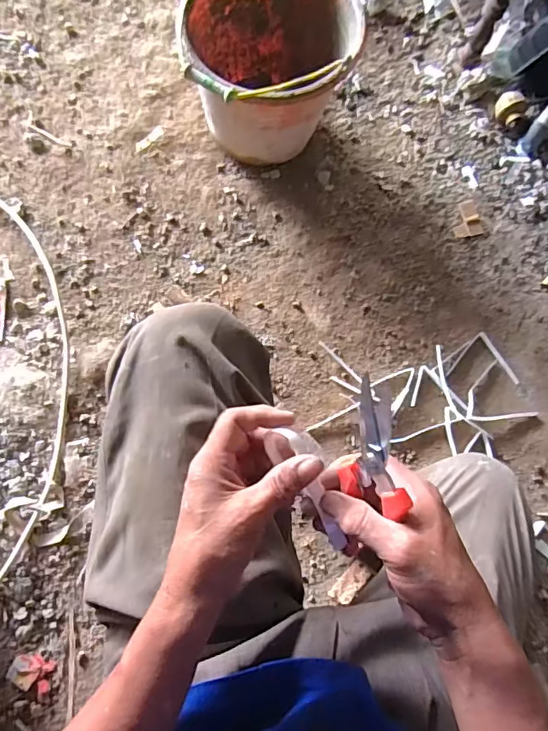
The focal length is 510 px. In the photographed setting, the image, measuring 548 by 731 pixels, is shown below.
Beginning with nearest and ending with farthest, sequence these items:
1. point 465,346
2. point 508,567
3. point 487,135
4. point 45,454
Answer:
point 508,567 < point 45,454 < point 465,346 < point 487,135

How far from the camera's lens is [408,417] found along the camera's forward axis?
0.833 meters

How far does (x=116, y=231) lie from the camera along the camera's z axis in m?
0.879

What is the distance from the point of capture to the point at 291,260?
35.13 inches

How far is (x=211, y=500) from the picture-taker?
342 mm

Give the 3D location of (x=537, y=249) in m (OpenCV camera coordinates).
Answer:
(0.451, -0.197, 0.919)

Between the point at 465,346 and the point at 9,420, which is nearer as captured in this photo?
the point at 9,420

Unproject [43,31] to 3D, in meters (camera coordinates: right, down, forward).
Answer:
(-0.440, -0.632, 0.982)

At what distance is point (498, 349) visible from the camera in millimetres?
868

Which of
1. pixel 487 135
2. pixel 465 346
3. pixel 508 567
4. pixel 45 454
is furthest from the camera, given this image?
pixel 487 135

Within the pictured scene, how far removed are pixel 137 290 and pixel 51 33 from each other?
55.5 cm

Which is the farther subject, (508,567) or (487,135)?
(487,135)

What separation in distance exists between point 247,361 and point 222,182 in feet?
1.734

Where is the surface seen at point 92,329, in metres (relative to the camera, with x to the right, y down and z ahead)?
(-0.297, -0.057, 0.814)

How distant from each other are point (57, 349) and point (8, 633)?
41.7 cm

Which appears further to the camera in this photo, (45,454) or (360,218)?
(360,218)

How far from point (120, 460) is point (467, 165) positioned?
2.691 feet

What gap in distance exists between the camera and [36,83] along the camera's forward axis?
0.952 metres

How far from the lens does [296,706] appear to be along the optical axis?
1.291 feet

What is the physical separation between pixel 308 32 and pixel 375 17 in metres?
0.250

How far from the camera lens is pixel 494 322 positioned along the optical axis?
879mm

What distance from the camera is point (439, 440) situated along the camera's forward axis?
2.707 feet

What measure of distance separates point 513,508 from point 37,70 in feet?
3.565
